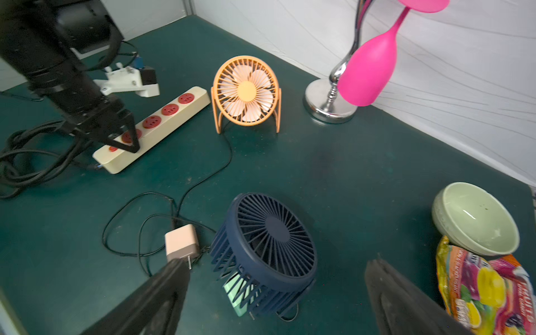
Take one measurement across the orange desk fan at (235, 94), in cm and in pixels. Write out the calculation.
Actual span ≈ 14.3 cm
Opposite edges: (211, 95), (281, 94)
Span in the image = √((281 - 211)² + (95 - 94)²) = 70 px
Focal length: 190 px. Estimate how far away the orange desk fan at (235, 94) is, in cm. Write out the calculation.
Distance from the camera = focal length × actual span / span in the image = 190 × 14.3 / 70 = 38.8 cm
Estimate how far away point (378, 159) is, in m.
0.46
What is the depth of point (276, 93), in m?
0.40
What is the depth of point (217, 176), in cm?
38.7
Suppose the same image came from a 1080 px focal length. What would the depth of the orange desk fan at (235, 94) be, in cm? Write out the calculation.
Distance from the camera = focal length × actual span / span in the image = 1080 × 14.3 / 70 = 220.6 cm
